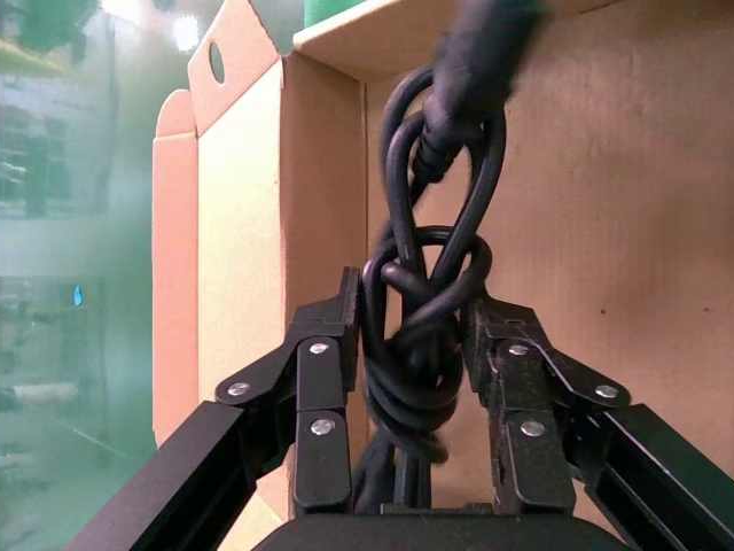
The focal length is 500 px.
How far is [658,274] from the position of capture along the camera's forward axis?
0.602 ft

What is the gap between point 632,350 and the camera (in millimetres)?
190

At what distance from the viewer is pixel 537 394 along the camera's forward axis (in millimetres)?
106

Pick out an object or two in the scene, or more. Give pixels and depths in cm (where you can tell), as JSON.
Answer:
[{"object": "box floor", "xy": [630, 229], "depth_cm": 19.0}, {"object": "bundled black power cord", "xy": [427, 346]}]

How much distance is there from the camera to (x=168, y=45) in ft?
1.347

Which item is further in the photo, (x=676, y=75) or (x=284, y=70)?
(x=284, y=70)

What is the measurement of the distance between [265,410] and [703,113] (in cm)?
17.8

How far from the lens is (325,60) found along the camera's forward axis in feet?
0.809

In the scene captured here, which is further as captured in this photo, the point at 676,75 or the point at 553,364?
the point at 676,75

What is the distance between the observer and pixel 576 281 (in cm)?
20.3

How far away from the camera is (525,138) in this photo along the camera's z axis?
216 millimetres

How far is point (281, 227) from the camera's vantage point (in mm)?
244

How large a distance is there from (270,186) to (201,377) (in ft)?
0.616

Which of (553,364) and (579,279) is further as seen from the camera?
(579,279)

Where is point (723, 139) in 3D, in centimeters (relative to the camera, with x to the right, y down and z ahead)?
(12.4, -4.7, 16.9)

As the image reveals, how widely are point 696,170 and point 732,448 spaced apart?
99 millimetres

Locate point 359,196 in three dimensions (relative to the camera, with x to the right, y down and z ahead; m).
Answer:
(-0.004, -0.042, 0.267)

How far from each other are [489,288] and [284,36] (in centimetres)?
20.4
